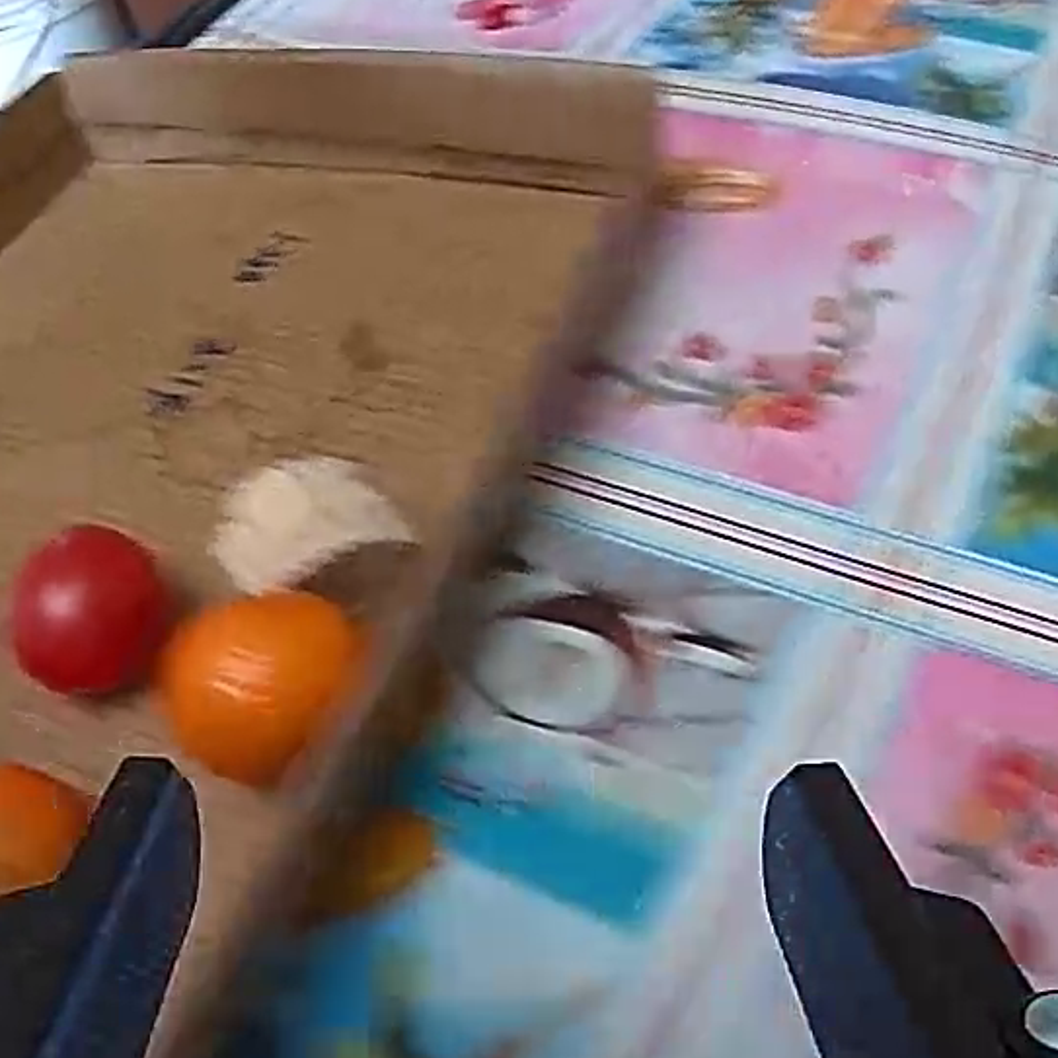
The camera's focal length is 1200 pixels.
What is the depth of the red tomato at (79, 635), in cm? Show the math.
Actual size ≈ 3.2 cm
Endpoints: (54, 692), (125, 532)
Apparent size = sqrt((125 - 54)^2 + (692 - 532)^2) = 175 px
Distance = focal length * actual size / apparent size = 1200 * 3.2 / 175 = 21.9 cm
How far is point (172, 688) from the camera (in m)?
0.189
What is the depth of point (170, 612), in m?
0.221
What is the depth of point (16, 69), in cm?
180.3
